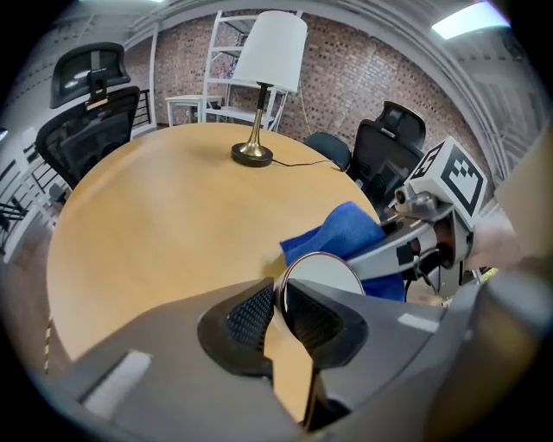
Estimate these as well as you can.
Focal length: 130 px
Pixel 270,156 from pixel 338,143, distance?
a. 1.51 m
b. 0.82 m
b
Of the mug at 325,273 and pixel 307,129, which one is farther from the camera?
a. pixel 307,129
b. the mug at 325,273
a
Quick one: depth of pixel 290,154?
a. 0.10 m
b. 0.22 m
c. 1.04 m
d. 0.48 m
d
